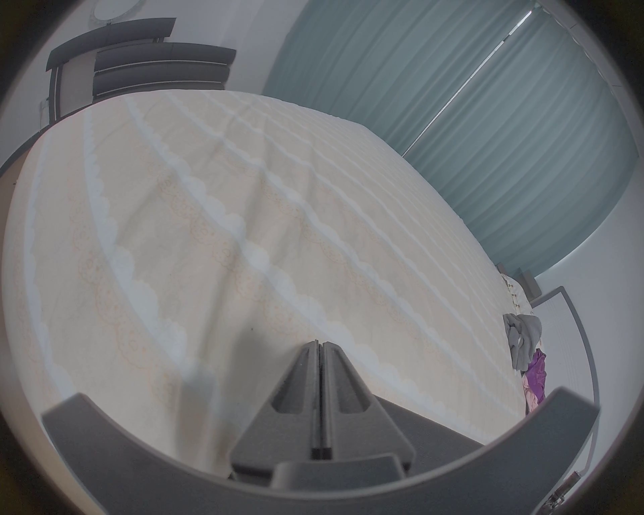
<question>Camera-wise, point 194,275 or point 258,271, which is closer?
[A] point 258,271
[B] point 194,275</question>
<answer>B</answer>
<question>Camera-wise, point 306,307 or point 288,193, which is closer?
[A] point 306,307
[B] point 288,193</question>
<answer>A</answer>
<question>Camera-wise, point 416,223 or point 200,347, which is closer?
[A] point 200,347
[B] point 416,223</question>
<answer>A</answer>
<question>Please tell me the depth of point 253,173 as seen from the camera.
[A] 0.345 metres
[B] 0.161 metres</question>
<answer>B</answer>
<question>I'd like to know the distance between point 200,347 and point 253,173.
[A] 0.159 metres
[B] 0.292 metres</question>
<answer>A</answer>
